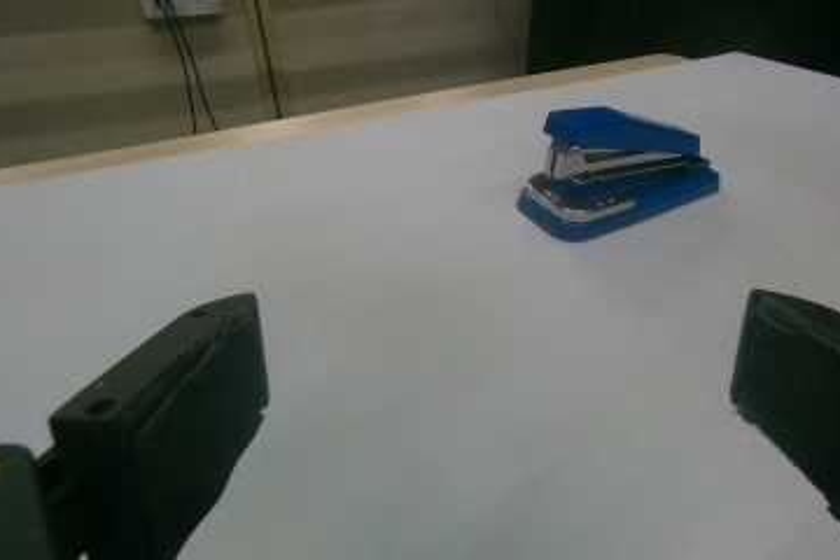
Width-wise, the blue stapler comes in at 6.5 cm.
The blue stapler lies at roughly 29.9 cm from the camera.
